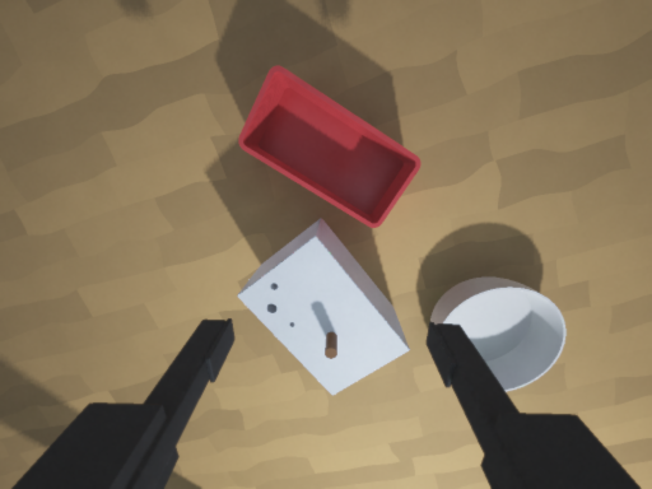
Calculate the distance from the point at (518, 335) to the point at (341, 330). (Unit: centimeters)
18
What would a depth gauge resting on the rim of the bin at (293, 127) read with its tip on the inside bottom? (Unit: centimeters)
4
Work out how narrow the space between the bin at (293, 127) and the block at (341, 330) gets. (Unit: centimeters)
2
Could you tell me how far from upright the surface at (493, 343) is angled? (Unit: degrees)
90
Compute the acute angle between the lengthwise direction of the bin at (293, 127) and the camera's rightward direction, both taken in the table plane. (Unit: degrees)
31
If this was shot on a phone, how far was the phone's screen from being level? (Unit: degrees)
17
